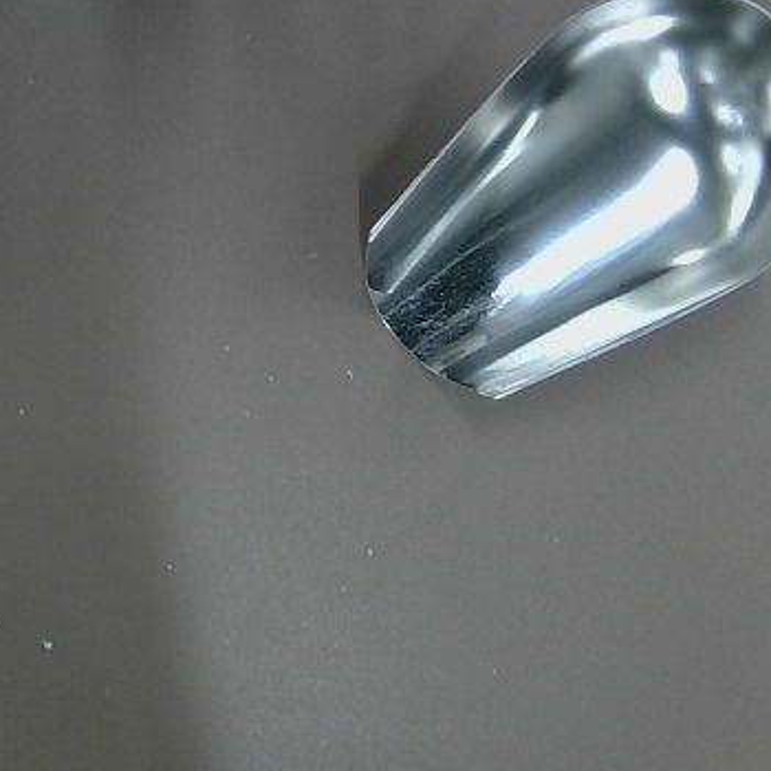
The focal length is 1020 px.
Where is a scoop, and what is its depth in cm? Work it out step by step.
Pixel: (646, 164)
Edges: (613, 1), (752, 279)
Size in pixels = sqrt((752 - 613)**2 + (279 - 1)**2) = 311 px
Real size ~ 9.6 cm
Distance from the camera = focal length * real size / size in pixels = 1020 * 9.6 / 311 = 31.5 cm
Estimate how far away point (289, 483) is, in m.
0.354
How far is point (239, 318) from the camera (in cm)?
35.1
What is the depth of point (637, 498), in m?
0.353
